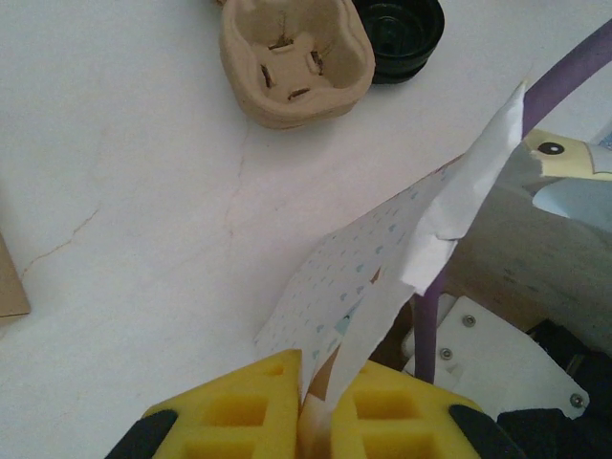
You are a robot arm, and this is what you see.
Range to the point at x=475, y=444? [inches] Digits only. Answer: 2.1
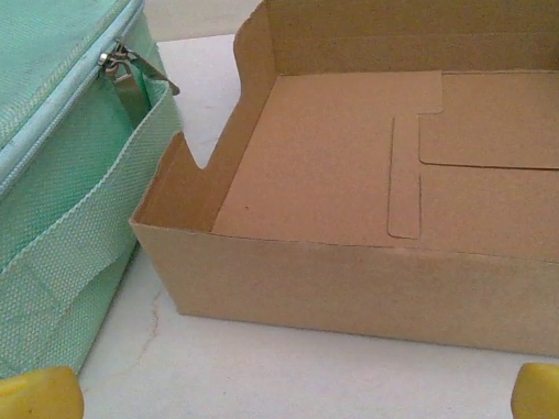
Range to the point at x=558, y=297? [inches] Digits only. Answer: 4.9
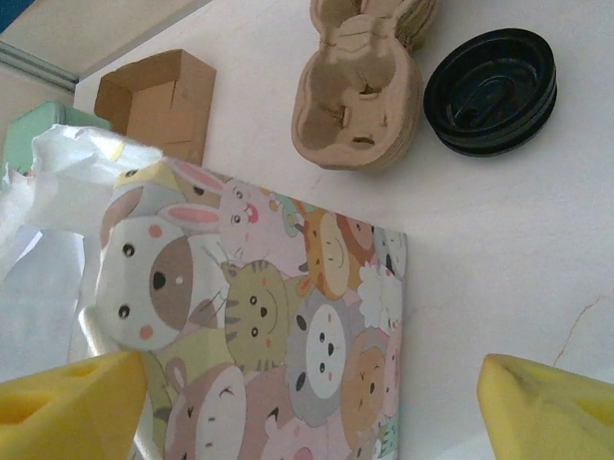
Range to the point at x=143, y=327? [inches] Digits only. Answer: 5.1
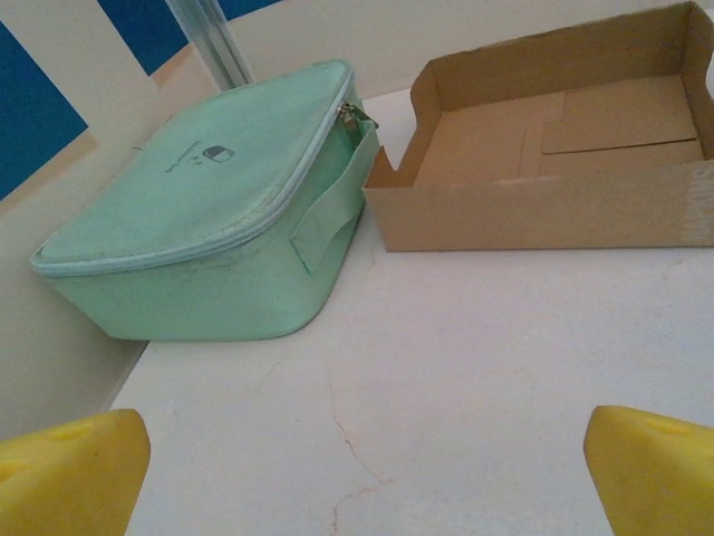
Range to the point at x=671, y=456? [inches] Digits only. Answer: 2.7
